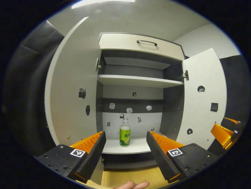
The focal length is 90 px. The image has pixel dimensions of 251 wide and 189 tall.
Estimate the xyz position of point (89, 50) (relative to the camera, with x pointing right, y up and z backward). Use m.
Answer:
(-0.121, 0.165, -0.226)

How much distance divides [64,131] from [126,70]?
62.5 centimetres

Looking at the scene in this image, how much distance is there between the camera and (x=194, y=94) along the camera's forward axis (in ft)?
1.044

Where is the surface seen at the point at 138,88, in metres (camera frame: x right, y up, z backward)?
(0.100, 0.053, -0.653)

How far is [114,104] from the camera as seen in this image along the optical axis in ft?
2.035

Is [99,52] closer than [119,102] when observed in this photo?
Yes

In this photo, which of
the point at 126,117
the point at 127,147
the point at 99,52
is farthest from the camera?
the point at 126,117

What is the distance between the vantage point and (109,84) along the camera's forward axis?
619 millimetres

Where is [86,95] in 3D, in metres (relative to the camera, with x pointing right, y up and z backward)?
(-0.126, -0.002, -0.248)

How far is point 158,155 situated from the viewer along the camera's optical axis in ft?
0.229

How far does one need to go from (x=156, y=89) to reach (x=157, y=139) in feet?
2.024

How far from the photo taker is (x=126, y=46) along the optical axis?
37.8cm

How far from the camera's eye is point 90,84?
0.937ft

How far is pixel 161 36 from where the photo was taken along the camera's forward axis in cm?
137.8

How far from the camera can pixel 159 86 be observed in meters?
0.581

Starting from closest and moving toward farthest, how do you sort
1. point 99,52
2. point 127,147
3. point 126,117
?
point 99,52 < point 127,147 < point 126,117

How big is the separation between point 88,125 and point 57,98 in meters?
0.182

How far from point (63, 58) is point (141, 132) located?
71.8 centimetres

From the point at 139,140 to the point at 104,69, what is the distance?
0.665m

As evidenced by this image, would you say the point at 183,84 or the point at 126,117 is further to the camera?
the point at 126,117

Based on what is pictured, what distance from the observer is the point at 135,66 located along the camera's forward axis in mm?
645

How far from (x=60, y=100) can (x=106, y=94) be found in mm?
502
